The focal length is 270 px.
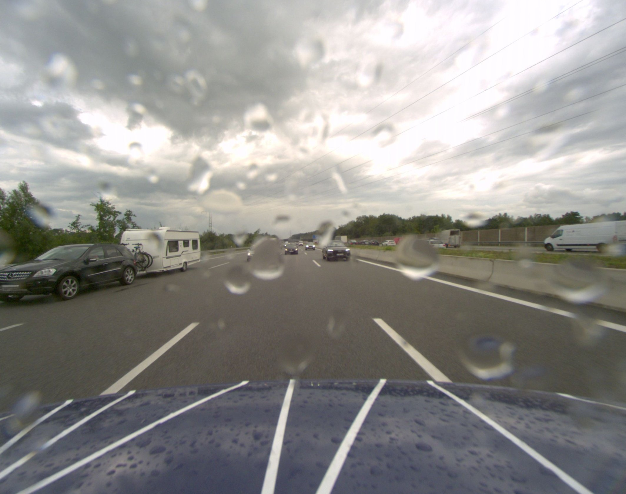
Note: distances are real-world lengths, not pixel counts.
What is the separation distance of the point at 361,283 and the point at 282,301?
4.06 metres

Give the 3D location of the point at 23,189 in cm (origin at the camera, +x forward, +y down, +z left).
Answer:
(1795, -420, 2124)

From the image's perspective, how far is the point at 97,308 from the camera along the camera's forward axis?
7001 mm

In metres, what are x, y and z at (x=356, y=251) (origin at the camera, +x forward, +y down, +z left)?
(28.60, 0.42, -4.48)

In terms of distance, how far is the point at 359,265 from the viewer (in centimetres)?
1803

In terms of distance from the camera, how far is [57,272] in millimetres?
7383

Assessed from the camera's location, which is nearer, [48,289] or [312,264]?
[48,289]

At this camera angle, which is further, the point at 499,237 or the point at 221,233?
the point at 221,233

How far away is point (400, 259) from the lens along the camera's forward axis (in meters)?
17.1

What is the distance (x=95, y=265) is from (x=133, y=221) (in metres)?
39.5

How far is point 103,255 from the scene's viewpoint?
942 cm

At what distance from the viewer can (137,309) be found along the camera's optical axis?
268 inches

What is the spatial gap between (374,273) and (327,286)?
4283mm

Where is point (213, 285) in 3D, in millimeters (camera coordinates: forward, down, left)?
(10639, 1579, 4103)

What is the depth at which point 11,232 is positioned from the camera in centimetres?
1706

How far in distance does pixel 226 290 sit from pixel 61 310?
4.56 metres

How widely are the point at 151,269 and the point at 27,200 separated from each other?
15.0 metres

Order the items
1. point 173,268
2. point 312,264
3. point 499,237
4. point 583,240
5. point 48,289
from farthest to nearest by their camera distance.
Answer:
point 499,237 > point 583,240 > point 312,264 > point 173,268 > point 48,289

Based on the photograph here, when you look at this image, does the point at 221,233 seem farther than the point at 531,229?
Yes

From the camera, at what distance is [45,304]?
759 centimetres

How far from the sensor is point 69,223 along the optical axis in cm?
3703

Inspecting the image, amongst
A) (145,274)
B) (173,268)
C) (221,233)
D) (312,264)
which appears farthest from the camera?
(221,233)

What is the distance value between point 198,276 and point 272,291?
664cm
